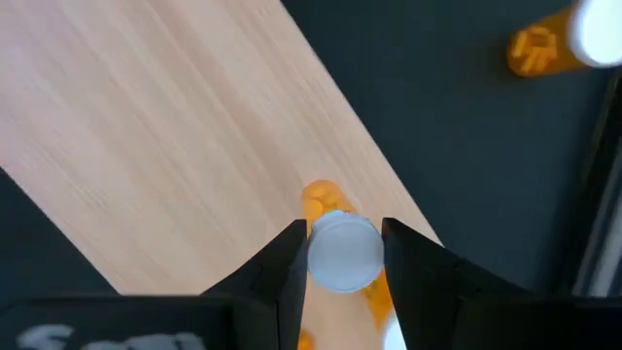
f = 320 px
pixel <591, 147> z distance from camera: 266 mm
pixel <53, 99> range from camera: 186 mm
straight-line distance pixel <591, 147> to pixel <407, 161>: 162 mm
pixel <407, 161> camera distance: 256 mm
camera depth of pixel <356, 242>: 98 mm
